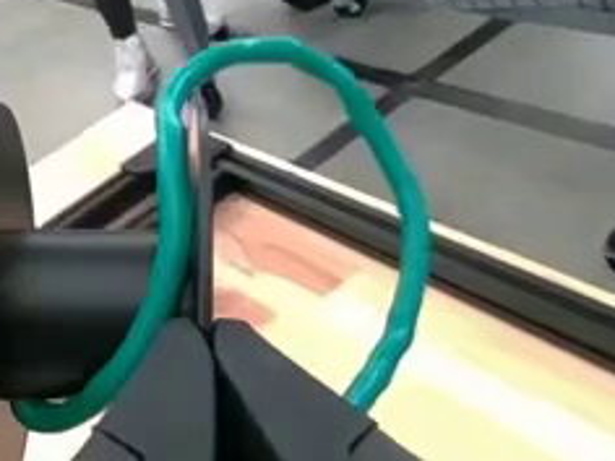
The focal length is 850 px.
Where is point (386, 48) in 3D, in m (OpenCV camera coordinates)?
(0.199, -0.488, 2.339)

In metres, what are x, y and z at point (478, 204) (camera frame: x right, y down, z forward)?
(0.319, -0.052, 1.755)

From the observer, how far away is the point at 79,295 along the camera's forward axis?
0.11 metres

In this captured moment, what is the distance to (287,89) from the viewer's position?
2263 mm

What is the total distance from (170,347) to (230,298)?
41.9 centimetres

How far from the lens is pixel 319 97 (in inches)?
86.30

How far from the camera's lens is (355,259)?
516 millimetres

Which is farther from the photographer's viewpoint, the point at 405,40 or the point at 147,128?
the point at 405,40

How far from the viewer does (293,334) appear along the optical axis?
1.569 ft

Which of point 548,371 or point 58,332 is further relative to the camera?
point 548,371

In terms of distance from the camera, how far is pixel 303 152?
2013 mm

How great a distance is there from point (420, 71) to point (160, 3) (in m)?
1.12

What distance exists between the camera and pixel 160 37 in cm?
267.8

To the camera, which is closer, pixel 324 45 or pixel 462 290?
pixel 462 290

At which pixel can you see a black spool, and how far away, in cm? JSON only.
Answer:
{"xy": [48, 316], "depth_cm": 10.9}

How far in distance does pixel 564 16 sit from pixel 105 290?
1377 millimetres

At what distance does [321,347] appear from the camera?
1.535ft
